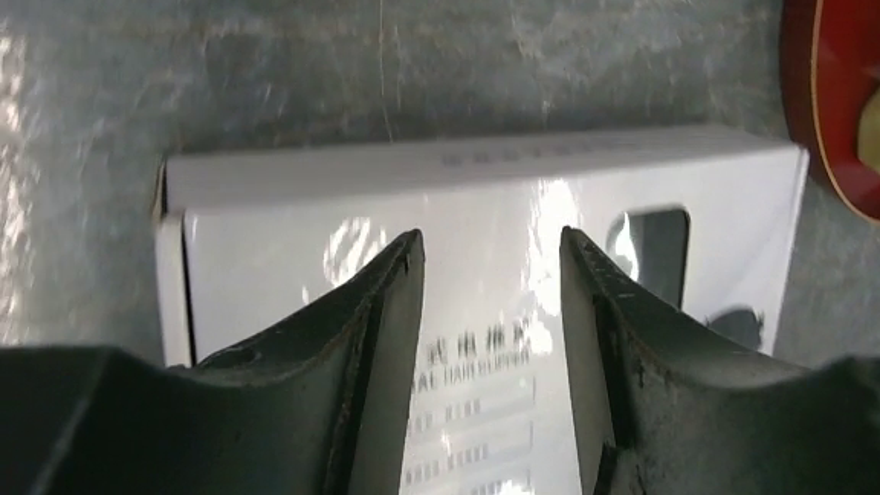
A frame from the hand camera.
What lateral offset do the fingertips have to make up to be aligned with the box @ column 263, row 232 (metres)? 0.062 to the left
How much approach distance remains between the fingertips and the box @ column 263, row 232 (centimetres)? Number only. 0.9
